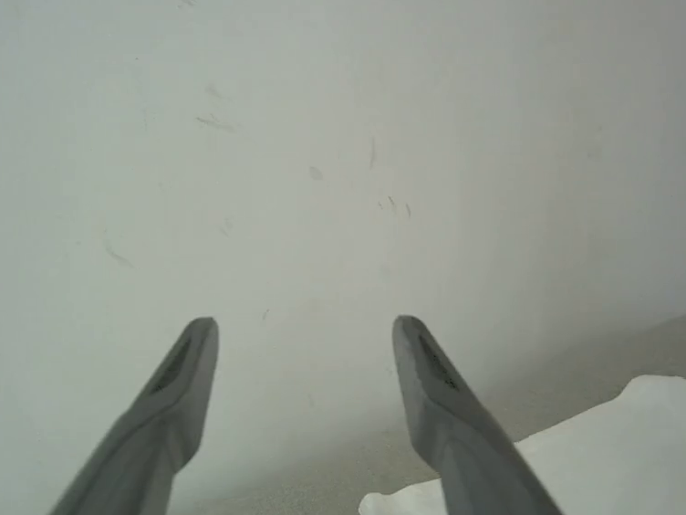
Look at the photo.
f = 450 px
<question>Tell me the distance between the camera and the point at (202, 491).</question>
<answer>51.9 centimeters</answer>
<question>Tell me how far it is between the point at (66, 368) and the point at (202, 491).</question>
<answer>22.4 centimeters</answer>
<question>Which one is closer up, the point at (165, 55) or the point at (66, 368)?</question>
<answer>the point at (165, 55)</answer>
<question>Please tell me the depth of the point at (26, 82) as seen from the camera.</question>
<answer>33.1 centimeters</answer>
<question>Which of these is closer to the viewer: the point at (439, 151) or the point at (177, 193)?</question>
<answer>the point at (177, 193)</answer>
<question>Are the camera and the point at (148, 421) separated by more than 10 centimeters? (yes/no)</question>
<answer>no</answer>
